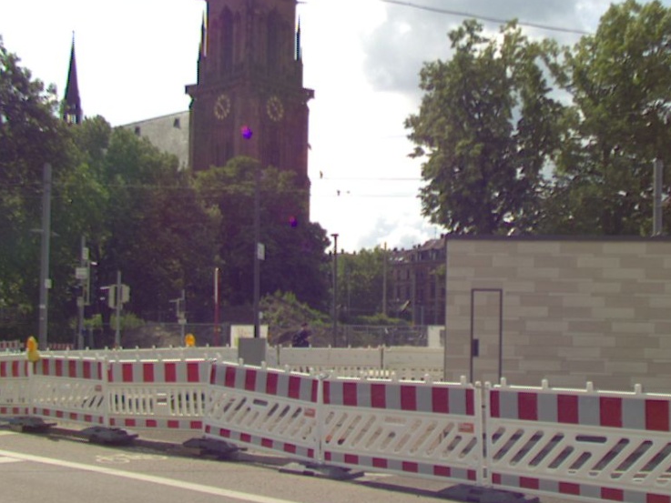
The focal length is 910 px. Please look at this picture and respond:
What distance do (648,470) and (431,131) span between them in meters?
47.8

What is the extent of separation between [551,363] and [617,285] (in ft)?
4.66

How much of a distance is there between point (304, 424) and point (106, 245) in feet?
182

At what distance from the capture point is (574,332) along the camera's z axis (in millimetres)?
12847

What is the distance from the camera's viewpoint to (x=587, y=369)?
502 inches

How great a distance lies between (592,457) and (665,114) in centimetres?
4740

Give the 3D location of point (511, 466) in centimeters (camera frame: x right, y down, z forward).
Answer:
(226, 267, 1148)

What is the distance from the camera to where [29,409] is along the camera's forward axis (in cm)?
1403

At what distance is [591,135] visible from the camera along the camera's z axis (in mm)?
49893

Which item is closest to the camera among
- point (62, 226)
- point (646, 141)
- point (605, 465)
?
point (605, 465)

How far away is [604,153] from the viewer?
55.0 metres

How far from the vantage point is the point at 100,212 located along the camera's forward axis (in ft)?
196

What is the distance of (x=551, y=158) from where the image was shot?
56.7 meters

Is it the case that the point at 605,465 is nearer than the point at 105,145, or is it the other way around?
the point at 605,465

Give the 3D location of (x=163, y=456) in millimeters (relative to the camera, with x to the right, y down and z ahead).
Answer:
(-2185, 2544, 11439)

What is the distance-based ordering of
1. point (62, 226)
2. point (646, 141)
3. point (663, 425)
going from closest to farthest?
point (663, 425), point (646, 141), point (62, 226)

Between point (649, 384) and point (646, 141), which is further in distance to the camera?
point (646, 141)

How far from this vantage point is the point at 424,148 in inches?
2300

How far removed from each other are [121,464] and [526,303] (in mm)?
6026

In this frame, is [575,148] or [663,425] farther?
[575,148]

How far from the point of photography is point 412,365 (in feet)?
60.3

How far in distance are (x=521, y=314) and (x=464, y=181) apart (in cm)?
4716

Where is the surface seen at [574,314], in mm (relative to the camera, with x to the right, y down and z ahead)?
(3410, 881, 12897)
